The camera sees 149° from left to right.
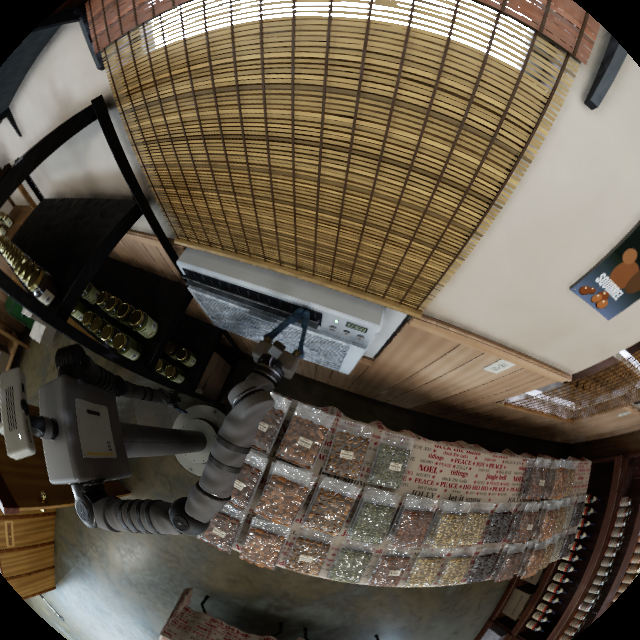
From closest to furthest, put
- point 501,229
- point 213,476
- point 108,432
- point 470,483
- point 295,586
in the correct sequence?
point 501,229 < point 213,476 < point 108,432 < point 470,483 < point 295,586

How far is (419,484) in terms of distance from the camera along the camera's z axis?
0.826 m

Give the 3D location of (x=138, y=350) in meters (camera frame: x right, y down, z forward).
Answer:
(-0.700, 0.118, 0.763)

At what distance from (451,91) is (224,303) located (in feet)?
2.586

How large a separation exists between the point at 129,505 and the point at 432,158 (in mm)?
923

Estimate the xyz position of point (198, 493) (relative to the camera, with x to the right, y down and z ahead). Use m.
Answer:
(-0.249, 0.355, 0.372)

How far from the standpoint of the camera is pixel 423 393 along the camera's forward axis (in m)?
1.238

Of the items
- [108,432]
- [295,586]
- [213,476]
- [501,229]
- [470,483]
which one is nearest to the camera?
[501,229]

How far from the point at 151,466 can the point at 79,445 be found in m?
1.425

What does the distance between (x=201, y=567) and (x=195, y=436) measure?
1.204m

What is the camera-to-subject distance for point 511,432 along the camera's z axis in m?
1.536

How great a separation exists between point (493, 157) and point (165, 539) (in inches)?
100.98

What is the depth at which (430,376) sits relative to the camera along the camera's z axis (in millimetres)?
991

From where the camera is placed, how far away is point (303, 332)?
57.9cm

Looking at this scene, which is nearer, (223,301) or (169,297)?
(223,301)

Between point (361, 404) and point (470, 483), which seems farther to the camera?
point (361, 404)

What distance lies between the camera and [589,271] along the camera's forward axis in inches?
10.64

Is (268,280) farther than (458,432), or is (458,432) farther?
(458,432)

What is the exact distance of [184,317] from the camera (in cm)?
133.6

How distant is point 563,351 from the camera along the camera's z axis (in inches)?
19.55

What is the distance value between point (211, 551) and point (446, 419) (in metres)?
2.104

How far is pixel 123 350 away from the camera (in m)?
0.690

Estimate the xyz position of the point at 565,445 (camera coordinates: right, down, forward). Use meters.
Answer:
(2.712, 1.386, 1.468)
